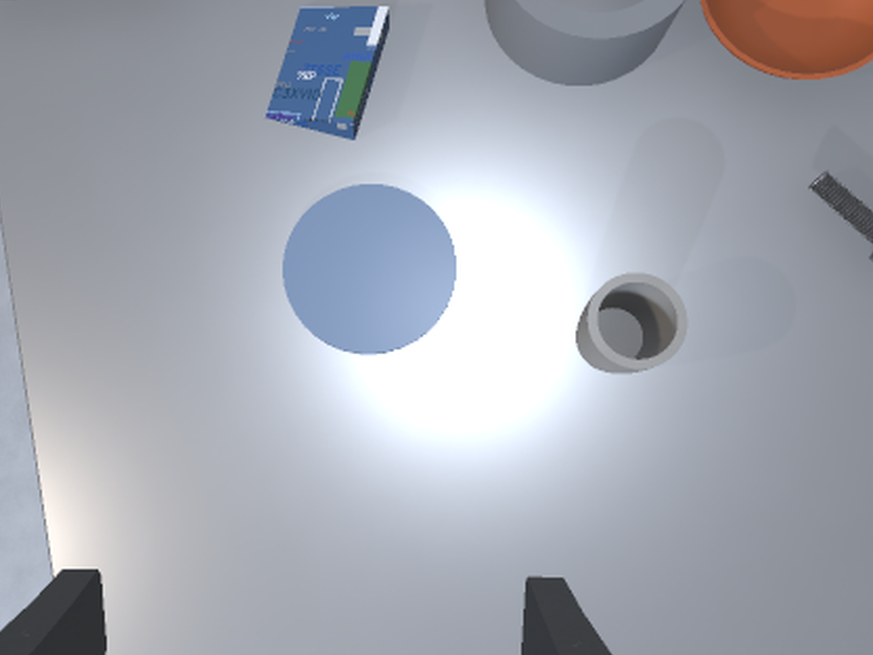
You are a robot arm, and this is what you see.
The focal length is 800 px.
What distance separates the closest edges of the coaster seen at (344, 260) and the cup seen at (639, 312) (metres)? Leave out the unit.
0.066
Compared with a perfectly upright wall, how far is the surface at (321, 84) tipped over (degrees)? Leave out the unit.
68
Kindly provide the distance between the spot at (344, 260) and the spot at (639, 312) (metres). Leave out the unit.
0.155
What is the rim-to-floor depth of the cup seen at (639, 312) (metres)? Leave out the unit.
0.041
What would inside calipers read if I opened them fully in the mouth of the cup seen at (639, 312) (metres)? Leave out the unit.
0.037
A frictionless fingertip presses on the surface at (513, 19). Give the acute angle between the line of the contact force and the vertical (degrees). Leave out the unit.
90
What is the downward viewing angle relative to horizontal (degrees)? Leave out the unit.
79
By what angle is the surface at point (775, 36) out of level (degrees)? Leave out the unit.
0
